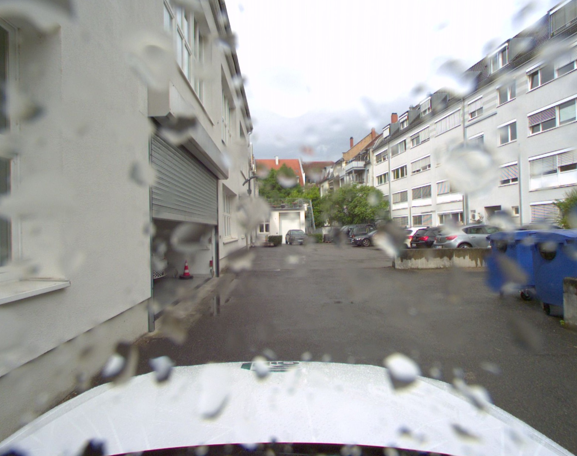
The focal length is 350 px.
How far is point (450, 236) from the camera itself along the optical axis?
16.6 meters

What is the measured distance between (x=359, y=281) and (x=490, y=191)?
81.5ft

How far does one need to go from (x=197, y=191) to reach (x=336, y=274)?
5.13 meters

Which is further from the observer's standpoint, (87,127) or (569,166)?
(569,166)

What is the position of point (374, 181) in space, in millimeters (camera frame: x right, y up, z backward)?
(12455, 6736, -53414)

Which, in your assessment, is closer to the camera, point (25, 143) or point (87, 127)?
point (25, 143)

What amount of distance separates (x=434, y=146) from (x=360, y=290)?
3315 cm

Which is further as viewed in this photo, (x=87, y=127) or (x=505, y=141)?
(x=505, y=141)

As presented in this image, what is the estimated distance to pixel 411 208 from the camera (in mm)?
42589

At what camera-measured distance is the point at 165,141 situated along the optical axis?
6033 mm

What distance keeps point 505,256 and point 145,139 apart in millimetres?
7039

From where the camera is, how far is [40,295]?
271cm

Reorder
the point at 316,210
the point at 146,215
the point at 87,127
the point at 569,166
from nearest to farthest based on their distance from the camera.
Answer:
1. the point at 87,127
2. the point at 146,215
3. the point at 569,166
4. the point at 316,210

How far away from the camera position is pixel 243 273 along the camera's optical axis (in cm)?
1180

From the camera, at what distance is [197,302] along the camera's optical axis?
7455mm

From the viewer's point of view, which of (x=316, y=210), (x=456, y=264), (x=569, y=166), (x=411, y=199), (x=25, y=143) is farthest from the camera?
(x=316, y=210)

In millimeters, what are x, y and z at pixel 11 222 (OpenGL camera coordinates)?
(-2604, 50, -3151)

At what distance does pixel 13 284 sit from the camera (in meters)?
2.92

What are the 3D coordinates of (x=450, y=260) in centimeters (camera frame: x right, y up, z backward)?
(534, -107, -1226)

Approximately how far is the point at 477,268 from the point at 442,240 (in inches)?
211

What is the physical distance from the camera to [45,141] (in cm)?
308

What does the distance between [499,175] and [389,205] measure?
66.8 feet

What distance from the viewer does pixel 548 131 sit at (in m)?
24.4
